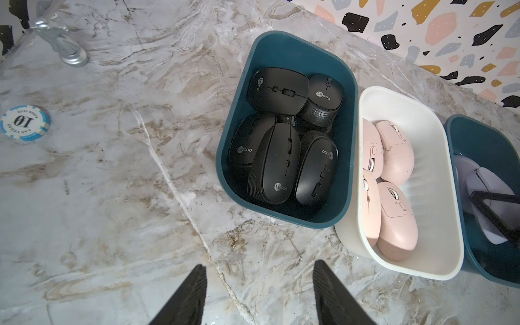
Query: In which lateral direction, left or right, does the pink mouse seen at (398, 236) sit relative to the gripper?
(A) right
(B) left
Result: (A) right
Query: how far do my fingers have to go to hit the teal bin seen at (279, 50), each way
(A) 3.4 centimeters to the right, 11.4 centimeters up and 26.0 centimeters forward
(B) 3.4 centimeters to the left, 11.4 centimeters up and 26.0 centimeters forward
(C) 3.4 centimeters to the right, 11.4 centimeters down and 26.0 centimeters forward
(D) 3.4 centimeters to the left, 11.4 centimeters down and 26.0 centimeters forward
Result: (A) 3.4 centimeters to the right, 11.4 centimeters up and 26.0 centimeters forward
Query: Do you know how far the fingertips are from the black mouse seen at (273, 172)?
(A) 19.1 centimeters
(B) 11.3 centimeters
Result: (B) 11.3 centimeters
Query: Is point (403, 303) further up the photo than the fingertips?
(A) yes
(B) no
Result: (B) no
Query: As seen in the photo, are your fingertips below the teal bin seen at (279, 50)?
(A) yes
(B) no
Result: (A) yes
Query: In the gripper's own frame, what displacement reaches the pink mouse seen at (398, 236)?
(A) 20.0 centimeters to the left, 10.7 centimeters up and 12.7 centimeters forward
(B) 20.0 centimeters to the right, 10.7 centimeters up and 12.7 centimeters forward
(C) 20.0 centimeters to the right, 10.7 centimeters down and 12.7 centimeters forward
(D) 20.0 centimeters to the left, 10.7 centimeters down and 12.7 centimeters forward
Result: (C) 20.0 centimeters to the right, 10.7 centimeters down and 12.7 centimeters forward
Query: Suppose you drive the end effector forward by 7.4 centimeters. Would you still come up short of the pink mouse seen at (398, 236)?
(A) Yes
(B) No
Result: (A) Yes
